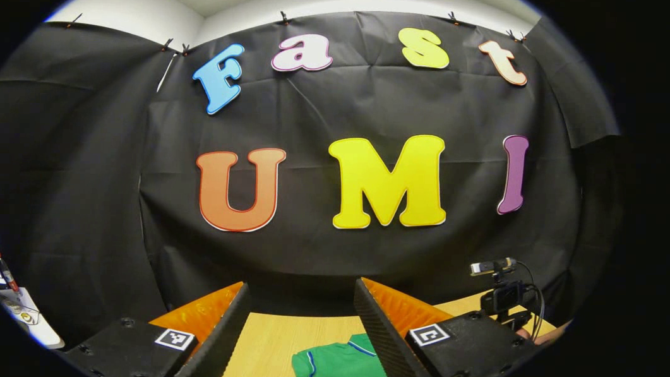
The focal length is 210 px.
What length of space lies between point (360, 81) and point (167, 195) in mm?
707

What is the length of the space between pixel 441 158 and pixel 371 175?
7.82 inches

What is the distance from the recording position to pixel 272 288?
0.491 m

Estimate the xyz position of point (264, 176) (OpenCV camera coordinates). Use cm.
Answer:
(-18.3, -3.6, 50.1)

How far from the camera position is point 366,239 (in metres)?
0.488

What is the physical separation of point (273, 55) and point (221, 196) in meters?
0.548

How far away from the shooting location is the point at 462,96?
467 millimetres

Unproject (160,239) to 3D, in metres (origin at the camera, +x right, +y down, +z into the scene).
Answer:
(-0.582, 0.197, 0.470)

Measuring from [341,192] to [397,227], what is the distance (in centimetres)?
17.1

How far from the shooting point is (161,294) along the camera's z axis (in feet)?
1.391

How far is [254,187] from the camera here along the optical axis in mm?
503

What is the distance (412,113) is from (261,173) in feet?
1.440

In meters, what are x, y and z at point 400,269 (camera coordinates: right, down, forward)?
(0.179, 0.238, 0.476)

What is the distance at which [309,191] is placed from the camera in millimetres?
497

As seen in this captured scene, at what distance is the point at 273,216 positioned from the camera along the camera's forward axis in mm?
495

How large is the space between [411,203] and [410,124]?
8.99 inches

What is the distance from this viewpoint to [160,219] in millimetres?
472

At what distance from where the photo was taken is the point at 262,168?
19.74 inches
